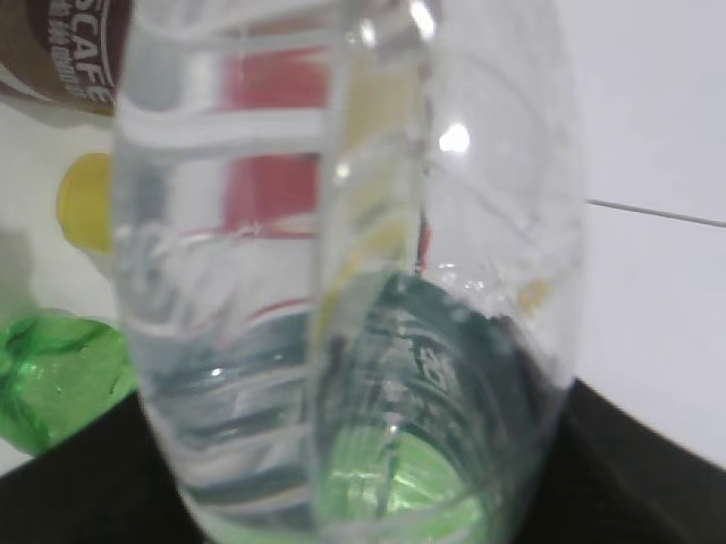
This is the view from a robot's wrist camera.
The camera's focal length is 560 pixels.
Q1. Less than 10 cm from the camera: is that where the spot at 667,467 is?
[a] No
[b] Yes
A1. b

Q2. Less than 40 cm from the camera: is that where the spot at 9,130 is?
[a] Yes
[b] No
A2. a

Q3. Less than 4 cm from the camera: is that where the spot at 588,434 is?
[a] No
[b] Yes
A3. a

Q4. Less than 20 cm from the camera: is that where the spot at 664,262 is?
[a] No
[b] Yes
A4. a

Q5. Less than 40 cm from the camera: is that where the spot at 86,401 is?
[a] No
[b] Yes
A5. b

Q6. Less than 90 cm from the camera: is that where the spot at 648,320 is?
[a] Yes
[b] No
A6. a

